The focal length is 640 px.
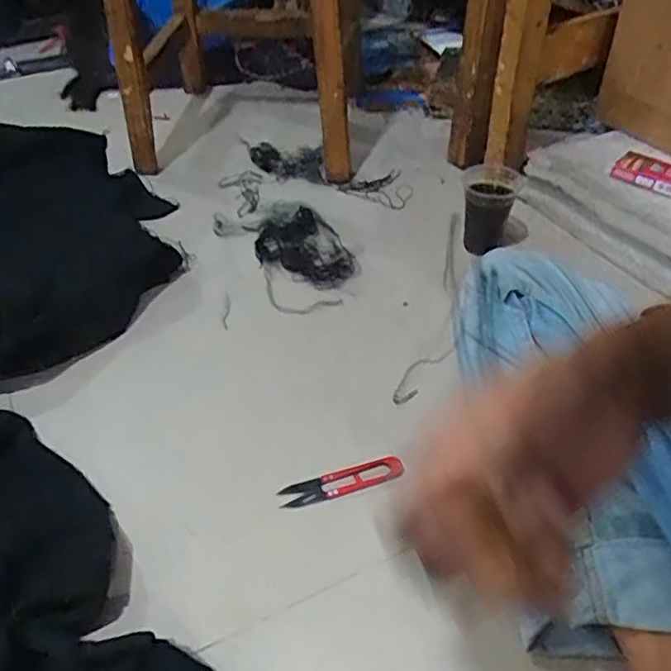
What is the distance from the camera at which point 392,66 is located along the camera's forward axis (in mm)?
1260

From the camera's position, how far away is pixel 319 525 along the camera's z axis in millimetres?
521

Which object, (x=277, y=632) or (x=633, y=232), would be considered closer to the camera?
(x=277, y=632)

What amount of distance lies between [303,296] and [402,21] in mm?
1104

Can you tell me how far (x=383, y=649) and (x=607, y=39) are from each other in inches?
34.57

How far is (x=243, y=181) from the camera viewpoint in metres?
0.92

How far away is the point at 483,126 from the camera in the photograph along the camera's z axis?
0.90 m

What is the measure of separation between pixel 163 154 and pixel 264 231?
0.28m

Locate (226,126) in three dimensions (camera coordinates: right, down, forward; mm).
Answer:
(-185, -353, 1081)

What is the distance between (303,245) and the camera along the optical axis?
787 mm

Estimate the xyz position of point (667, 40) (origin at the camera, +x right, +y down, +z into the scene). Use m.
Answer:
(0.419, -0.373, 0.810)

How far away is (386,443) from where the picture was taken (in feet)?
1.85

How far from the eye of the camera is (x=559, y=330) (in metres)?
0.53

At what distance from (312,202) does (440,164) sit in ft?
0.76

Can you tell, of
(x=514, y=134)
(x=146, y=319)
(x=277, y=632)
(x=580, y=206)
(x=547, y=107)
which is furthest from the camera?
(x=547, y=107)

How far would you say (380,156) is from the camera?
3.223ft

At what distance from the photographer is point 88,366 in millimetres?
654

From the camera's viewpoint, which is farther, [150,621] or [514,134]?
[514,134]

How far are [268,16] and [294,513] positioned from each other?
1039 mm

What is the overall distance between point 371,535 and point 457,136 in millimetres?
632

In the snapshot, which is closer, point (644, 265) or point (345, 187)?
point (644, 265)

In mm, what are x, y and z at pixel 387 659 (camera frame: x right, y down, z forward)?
(37, 226, 446)

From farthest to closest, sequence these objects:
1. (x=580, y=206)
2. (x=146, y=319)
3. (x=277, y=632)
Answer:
(x=580, y=206)
(x=146, y=319)
(x=277, y=632)
